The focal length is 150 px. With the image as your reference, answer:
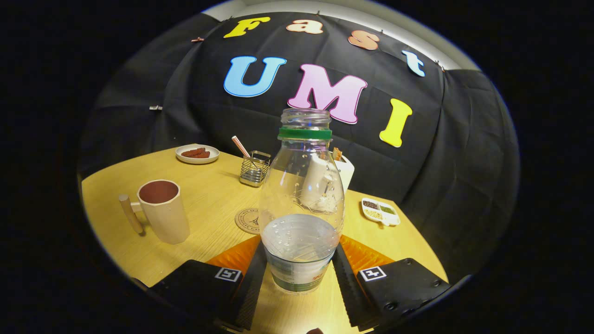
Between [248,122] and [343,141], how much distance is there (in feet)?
1.518

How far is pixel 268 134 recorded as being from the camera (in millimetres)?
680

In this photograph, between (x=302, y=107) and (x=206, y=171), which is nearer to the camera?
(x=206, y=171)

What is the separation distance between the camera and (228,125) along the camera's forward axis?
681 millimetres

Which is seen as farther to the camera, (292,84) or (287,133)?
(292,84)

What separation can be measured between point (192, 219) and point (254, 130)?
0.564 m

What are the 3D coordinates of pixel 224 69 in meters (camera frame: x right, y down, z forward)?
(-0.432, -0.673, 0.575)

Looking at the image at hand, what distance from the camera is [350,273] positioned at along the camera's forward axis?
2.89 inches

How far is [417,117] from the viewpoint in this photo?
0.605 meters

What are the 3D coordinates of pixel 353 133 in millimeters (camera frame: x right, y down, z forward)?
(242, -212, 657)

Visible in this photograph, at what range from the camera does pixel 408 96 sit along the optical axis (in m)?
0.574

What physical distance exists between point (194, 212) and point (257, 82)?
699 mm

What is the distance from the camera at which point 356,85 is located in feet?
1.906

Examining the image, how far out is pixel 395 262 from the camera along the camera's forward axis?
67 mm

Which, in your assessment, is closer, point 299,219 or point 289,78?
point 299,219

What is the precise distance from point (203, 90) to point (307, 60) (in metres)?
0.614

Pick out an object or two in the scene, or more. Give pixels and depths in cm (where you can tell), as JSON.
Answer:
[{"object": "cup", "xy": [163, 211]}, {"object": "uncapped bottle", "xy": [301, 204], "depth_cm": 9.0}, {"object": "coaster", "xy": [248, 220], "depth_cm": 26.3}]

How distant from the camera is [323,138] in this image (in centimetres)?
8.9
